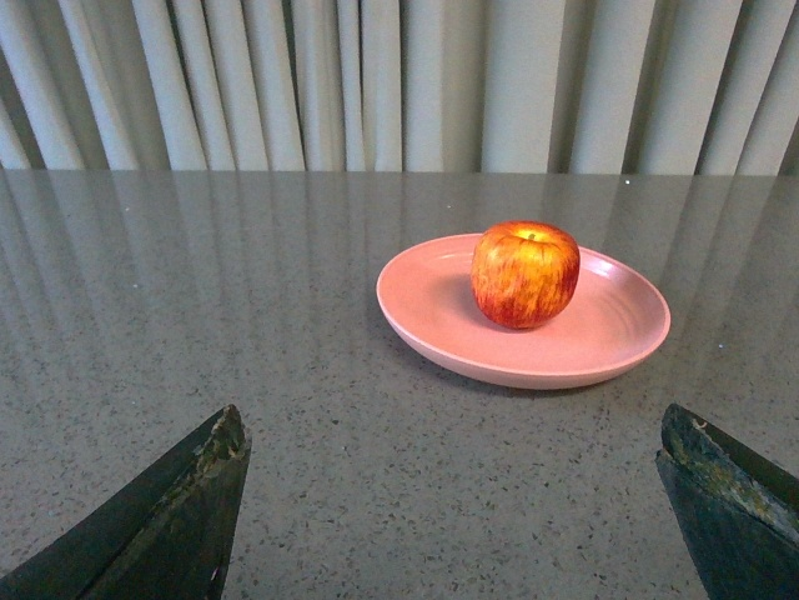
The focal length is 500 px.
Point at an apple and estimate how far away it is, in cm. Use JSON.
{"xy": [526, 261], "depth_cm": 30.0}
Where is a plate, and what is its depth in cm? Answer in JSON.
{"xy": [614, 321], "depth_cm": 34.2}
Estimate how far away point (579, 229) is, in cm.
53.3
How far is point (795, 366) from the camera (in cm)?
31.5
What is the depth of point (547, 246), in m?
0.305
